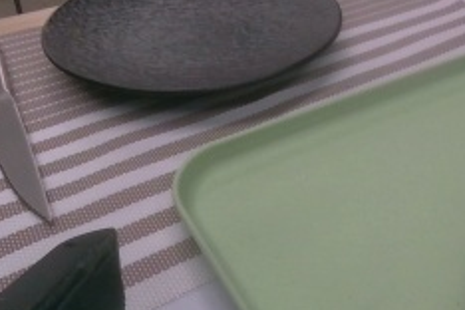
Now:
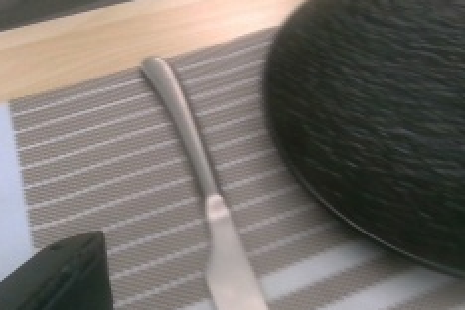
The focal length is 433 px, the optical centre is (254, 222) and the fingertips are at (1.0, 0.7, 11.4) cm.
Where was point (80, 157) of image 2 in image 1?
out of view
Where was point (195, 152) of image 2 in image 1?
out of view
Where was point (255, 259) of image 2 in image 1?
[29, 125]
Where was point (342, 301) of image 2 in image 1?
[89, 136]
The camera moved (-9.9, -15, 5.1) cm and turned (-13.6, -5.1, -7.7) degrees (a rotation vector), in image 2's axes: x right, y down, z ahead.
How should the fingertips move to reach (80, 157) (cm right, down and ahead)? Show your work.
In image 1: out of view, so can't triangulate
Depth by eye ≈ 22.0 cm
Right of the camera = (x - centre x) · depth / focal length = (80 - 254) · 22.0 / 433 = -8.8 cm
Down from the camera = (y - centre y) · depth / focal length = (157 - 222) · 22.0 / 433 = -3.3 cm
Offset = (right, down, depth) - fingertips = (-8.8, -3.3, 22.0) - (1.0, 0.7, 11.4) = (-9.8, -4.0, 10.6) cm
Would the fingertips close on that exact spot? no
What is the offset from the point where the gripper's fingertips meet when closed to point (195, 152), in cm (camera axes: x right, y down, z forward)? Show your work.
In image 1: out of view, so can't triangulate
Depth by eye ≈ 21.6 cm
Right of the camera = (x - centre x) · depth / focal length = (195 - 254) · 21.6 / 433 = -2.9 cm
Down from the camera = (y - centre y) · depth / focal length = (152 - 222) · 21.6 / 433 = -3.5 cm
Offset = (right, down, depth) - fingertips = (-2.9, -3.5, 21.6) - (1.0, 0.7, 11.4) = (-3.9, -4.2, 10.2) cm
Would the fingertips close on that exact spot? no
